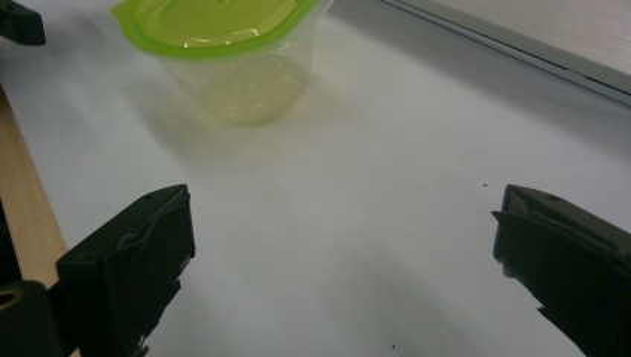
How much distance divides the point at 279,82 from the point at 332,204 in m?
0.101

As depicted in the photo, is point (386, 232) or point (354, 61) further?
point (354, 61)

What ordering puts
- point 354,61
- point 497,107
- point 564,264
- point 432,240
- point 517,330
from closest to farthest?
point 564,264 → point 517,330 → point 432,240 → point 497,107 → point 354,61

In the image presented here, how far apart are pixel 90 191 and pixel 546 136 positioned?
0.256 m

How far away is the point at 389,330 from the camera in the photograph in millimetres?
129

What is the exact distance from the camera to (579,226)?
68 millimetres

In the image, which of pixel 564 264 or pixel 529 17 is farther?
pixel 529 17

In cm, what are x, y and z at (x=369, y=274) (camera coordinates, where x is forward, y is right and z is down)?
(14.2, 2.4, 4.2)

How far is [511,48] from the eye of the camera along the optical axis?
0.205m

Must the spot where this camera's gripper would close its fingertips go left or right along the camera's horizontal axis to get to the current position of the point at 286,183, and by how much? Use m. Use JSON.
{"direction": "left", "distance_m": 0.024}

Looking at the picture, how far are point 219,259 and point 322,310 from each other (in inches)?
2.14

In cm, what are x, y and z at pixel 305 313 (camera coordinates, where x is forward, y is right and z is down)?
(13.6, -0.4, 5.7)

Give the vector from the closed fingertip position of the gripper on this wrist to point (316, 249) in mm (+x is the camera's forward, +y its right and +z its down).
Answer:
(39, -8, 27)

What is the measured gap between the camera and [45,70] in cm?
25.3

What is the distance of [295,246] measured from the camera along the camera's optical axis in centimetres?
15.3

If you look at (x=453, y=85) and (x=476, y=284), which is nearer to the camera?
(x=476, y=284)

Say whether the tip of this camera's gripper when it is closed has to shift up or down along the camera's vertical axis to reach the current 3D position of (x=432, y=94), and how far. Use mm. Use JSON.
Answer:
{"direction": "up", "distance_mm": 58}

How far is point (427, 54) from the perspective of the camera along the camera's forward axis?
0.715 feet

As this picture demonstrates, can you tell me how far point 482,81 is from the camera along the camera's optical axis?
199 millimetres

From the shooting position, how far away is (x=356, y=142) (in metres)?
0.183

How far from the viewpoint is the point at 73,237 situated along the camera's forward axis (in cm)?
16.9

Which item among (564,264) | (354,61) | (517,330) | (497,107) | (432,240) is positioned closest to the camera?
(564,264)

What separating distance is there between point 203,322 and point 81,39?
0.893ft

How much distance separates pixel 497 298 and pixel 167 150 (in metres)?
0.188

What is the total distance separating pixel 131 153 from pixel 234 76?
85mm

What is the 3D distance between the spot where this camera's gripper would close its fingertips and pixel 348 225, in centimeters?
4.7

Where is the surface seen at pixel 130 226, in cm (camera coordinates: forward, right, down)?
(6.8, -3.9, 1.0)
